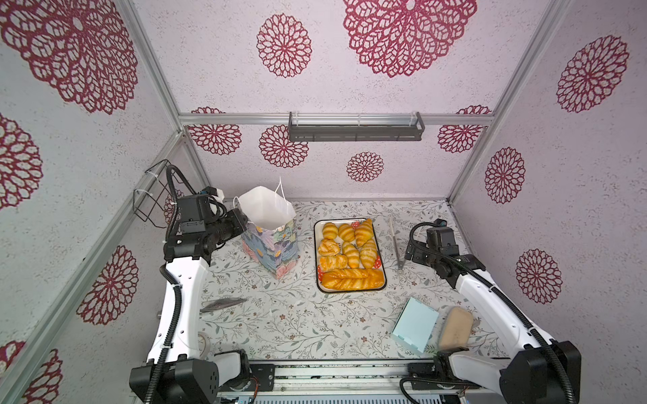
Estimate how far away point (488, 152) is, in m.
1.023
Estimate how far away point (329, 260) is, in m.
0.971
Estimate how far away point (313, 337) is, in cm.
83.9
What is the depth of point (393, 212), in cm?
119.7
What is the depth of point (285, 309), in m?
0.899
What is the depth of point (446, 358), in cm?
66.6
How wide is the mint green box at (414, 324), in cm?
11.0
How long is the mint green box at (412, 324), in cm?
15.9
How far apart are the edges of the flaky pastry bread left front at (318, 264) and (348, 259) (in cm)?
11.6
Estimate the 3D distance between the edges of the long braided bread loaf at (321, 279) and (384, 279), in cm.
23.4
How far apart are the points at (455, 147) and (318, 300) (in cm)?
85.3
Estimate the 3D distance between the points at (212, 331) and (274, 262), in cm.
30.9
